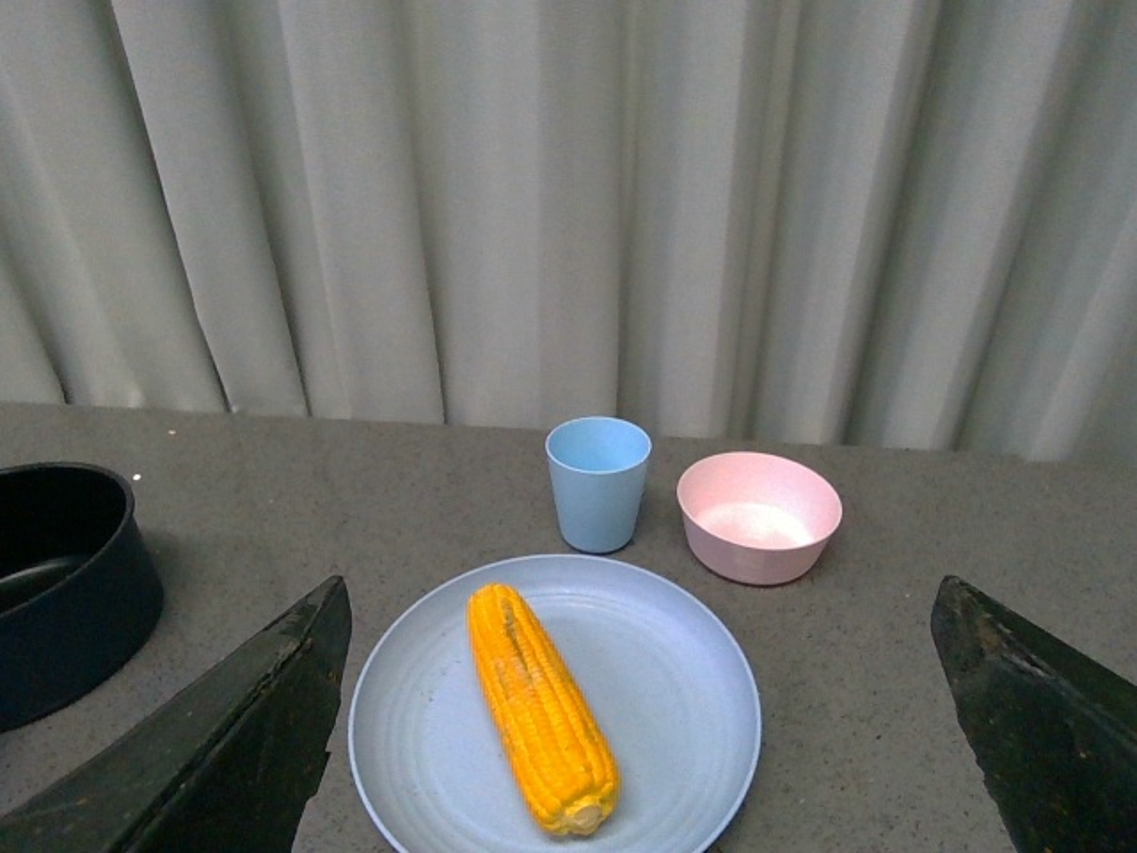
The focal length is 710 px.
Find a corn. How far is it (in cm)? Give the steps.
Pixel: (562, 763)
Endpoints: (498, 727), (579, 691)
Size in pixels = sqrt((579 - 498)^2 + (727 - 691)^2) = 89 px
Actual size: about 4.5 cm
Distance = focal length * actual size / size in pixels = 710 * 4.5 / 89 = 35.9 cm
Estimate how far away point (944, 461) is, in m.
0.649
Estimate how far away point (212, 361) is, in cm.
70.9
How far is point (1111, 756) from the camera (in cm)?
7.1
